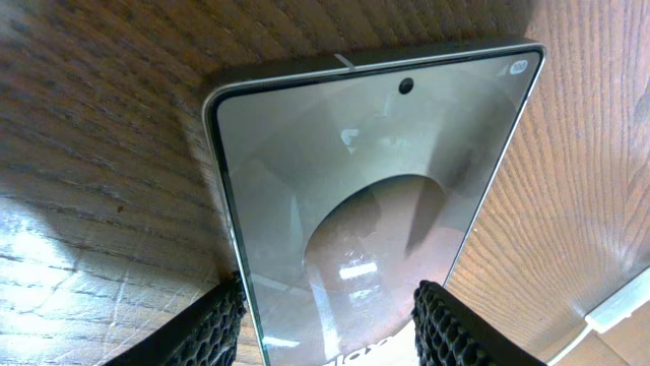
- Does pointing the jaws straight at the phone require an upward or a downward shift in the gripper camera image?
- Up
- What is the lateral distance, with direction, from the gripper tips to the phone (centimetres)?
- 0.8 cm to the right
